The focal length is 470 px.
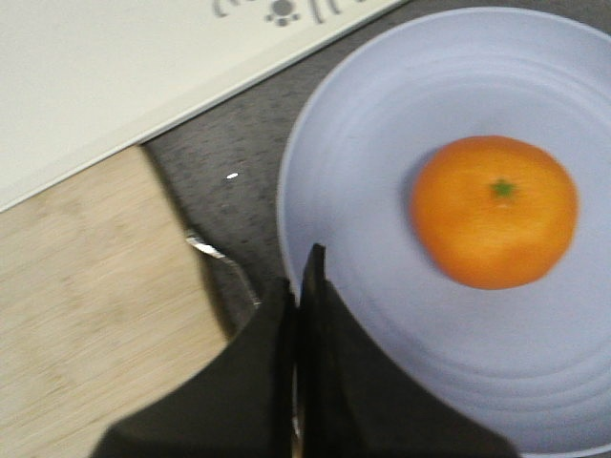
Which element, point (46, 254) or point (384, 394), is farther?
point (46, 254)

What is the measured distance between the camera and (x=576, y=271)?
24.5 centimetres

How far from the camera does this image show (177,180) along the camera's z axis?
278mm

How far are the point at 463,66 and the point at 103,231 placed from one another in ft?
0.73

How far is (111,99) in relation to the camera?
290 millimetres

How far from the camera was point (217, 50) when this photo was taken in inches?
11.46

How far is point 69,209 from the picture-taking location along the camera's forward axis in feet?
0.86

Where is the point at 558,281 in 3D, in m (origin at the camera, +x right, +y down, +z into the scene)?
(0.131, 0.038, 0.244)

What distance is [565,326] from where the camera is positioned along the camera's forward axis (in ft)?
0.78

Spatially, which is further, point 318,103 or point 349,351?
point 318,103

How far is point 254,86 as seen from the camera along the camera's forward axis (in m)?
0.29

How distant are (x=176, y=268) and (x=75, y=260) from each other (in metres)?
0.06

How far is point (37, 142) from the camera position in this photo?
0.29 m

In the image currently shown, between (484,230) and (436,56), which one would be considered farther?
(436,56)

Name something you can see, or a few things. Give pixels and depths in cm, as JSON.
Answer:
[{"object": "orange", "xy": [494, 211], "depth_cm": 20.1}]

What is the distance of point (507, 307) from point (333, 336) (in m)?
0.18

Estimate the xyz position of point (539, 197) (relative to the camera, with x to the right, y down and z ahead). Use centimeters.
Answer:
(9.9, -0.5, 20.1)

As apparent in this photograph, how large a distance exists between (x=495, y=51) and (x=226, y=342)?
0.706 feet
